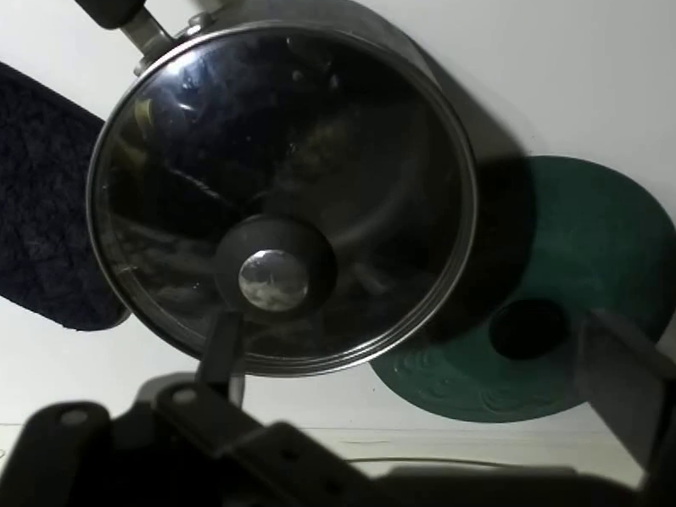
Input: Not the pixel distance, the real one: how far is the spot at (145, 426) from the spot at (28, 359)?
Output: That's roughly 0.445 m.
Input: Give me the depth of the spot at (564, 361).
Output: 0.490 m from the camera.
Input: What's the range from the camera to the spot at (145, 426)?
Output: Maybe 0.110 m.
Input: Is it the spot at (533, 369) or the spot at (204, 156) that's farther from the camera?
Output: That would be the spot at (533, 369).
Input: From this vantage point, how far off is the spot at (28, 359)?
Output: I'd estimate 0.494 m.
